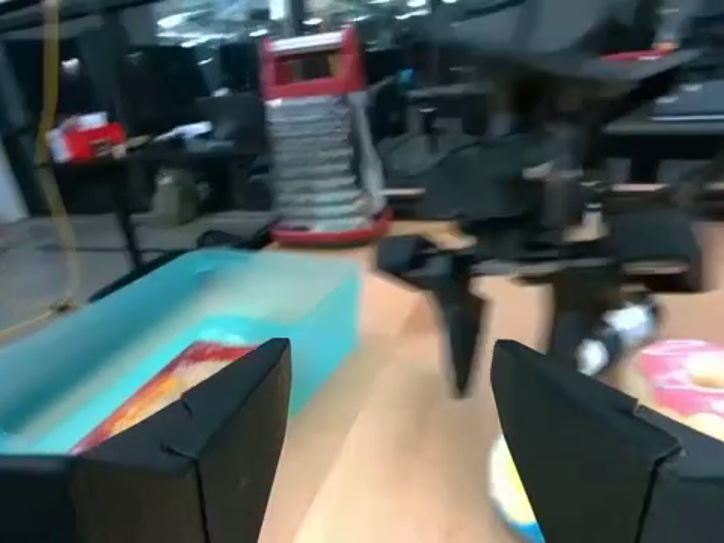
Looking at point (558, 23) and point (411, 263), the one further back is point (411, 263).
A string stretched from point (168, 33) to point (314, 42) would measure 136.5 inches.
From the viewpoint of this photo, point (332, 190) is 24.9 inches away.
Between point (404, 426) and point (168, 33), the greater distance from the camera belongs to point (168, 33).
